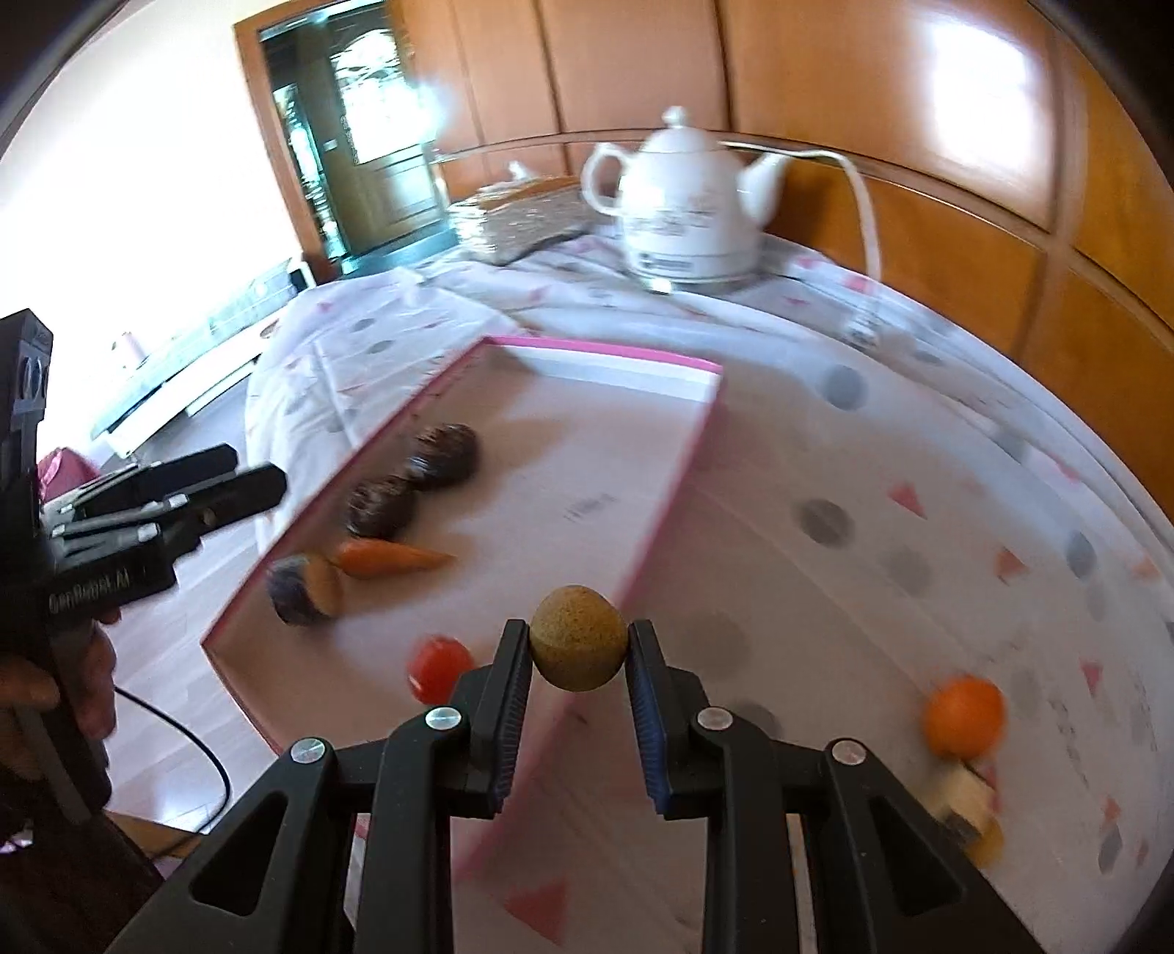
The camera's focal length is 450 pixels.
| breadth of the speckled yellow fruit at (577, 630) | 2.6 cm |
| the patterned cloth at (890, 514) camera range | 20.5 cm |
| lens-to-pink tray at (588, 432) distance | 27.2 cm |
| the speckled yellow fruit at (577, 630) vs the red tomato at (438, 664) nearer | the speckled yellow fruit |
